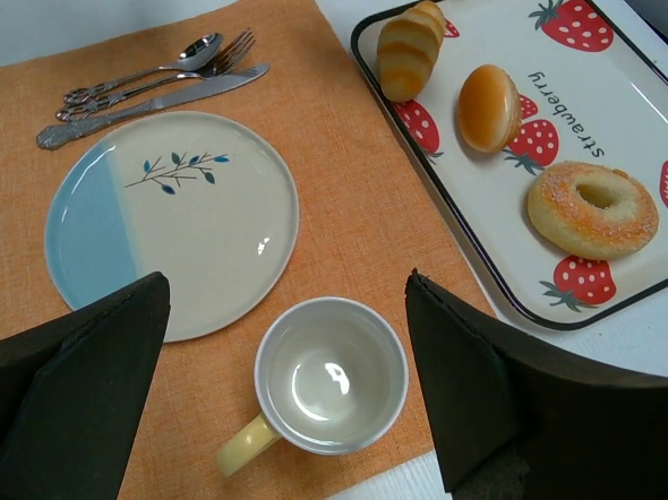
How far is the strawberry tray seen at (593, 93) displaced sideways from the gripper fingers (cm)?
I'd say 29.2 centimetres right.
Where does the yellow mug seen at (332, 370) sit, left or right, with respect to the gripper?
Hmm, right.
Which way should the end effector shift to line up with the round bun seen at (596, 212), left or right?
Right for the round bun seen at (596, 212).
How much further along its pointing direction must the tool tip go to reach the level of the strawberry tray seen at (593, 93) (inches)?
Around 12.1 inches to go.
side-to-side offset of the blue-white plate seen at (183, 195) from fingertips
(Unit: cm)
10.0 centimetres left, approximately.
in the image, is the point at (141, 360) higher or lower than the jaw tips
In the image, the point at (141, 360) appears lower than the jaw tips.
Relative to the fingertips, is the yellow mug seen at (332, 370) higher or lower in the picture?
The yellow mug seen at (332, 370) is lower in the picture.
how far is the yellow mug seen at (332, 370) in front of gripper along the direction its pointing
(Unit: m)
0.046 metres more.
